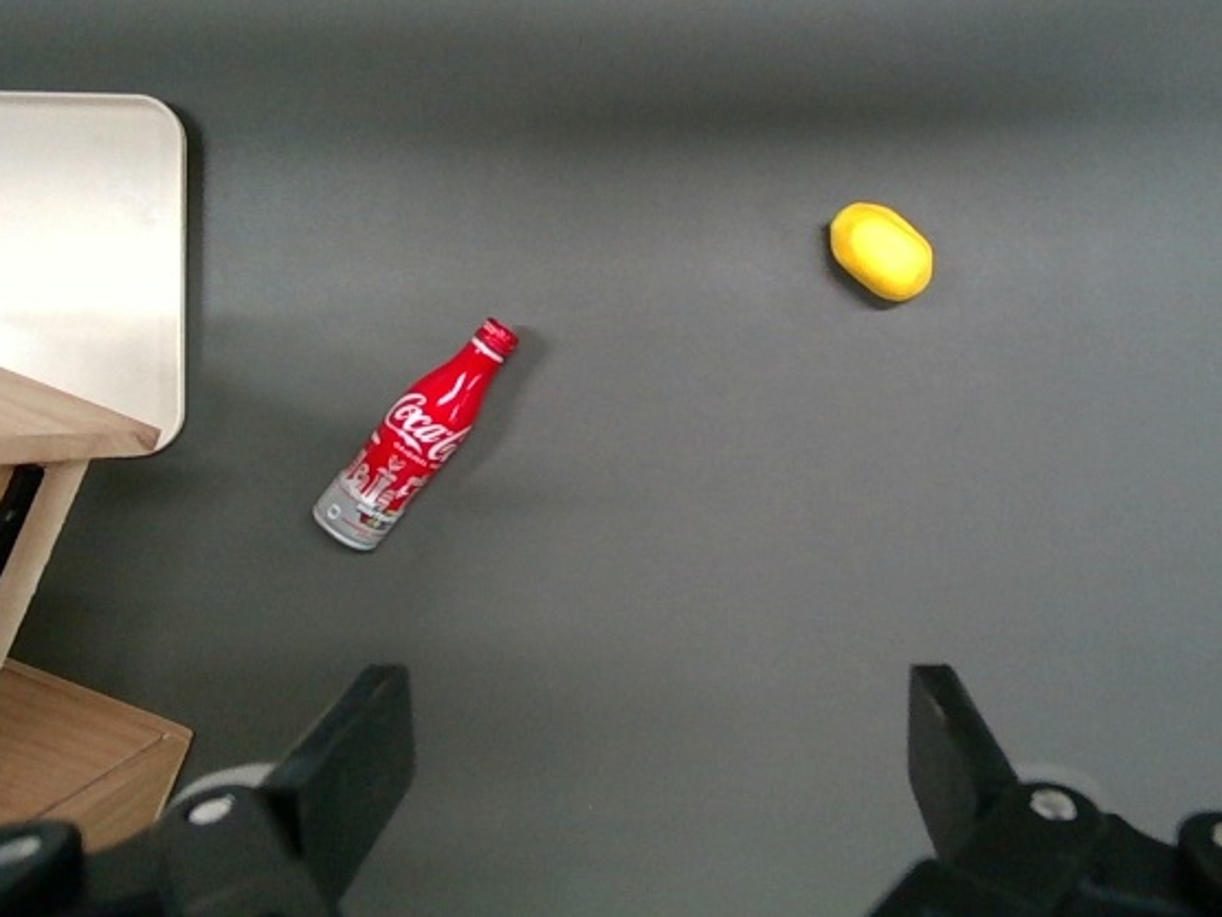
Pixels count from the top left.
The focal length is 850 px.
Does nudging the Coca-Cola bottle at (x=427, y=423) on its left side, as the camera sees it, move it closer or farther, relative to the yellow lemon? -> closer
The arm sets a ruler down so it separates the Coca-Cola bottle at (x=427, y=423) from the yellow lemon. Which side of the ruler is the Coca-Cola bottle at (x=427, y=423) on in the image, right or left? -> left
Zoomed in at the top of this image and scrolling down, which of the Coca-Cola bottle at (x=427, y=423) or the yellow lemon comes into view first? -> the yellow lemon
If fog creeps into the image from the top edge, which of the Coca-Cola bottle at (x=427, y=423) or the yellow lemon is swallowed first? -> the yellow lemon
